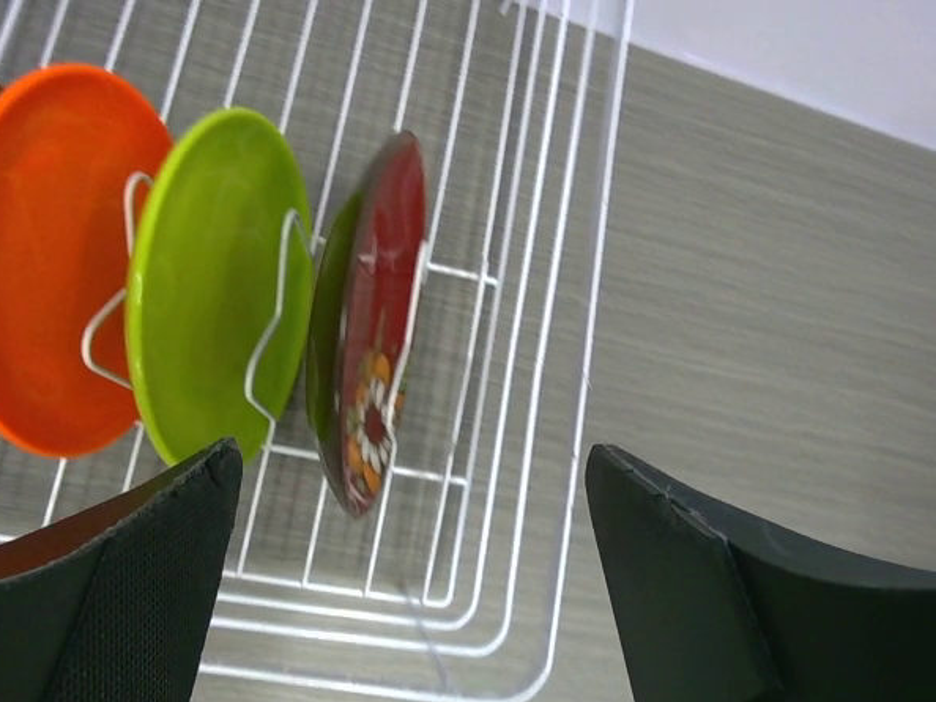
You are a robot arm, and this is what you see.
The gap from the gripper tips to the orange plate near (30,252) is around 165 millimeters.
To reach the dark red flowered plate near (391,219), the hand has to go left.
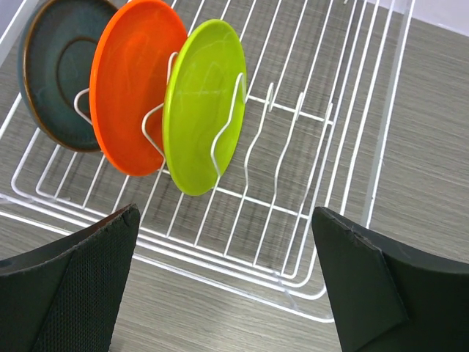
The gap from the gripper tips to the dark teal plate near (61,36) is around 207 millimeters.
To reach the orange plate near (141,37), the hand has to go left.
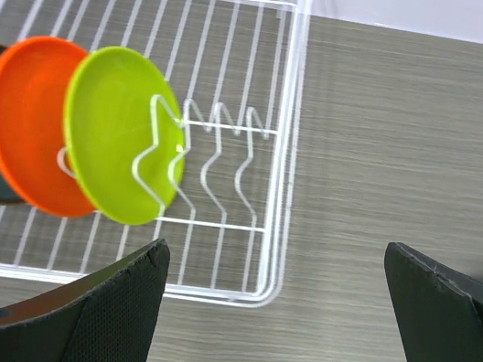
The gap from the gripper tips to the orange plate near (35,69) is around 268 millimeters.
